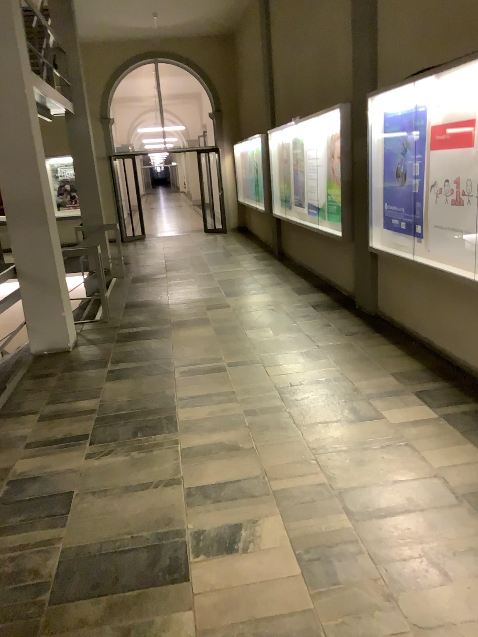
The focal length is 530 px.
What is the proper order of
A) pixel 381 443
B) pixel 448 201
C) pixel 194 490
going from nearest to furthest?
1. pixel 194 490
2. pixel 381 443
3. pixel 448 201

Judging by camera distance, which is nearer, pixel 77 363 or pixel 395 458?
pixel 395 458

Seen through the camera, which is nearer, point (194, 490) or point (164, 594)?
point (164, 594)

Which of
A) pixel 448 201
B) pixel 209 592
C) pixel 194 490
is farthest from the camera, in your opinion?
pixel 448 201

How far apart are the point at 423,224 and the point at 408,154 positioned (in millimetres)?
613

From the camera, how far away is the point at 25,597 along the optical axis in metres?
2.14

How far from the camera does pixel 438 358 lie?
421cm

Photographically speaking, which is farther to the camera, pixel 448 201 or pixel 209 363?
pixel 209 363

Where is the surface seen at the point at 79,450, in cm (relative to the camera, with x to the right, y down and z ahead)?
(-99, 87, 329)

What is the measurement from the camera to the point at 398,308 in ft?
16.4

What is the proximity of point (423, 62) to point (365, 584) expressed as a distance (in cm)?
372

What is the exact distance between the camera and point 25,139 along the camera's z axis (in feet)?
15.9

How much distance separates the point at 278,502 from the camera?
8.60ft

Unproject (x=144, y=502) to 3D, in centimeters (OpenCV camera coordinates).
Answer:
(-48, 98, 271)

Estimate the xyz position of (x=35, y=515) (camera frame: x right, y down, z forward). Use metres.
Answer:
(-1.03, 1.03, 2.68)

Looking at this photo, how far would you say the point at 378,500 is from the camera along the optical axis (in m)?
2.57

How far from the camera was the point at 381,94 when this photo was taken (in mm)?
4699

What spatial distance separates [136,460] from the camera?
312 cm

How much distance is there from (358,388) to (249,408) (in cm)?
84

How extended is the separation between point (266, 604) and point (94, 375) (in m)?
2.88

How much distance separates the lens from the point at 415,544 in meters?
2.26

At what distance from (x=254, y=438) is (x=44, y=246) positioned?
2920 mm

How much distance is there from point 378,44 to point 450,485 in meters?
4.04
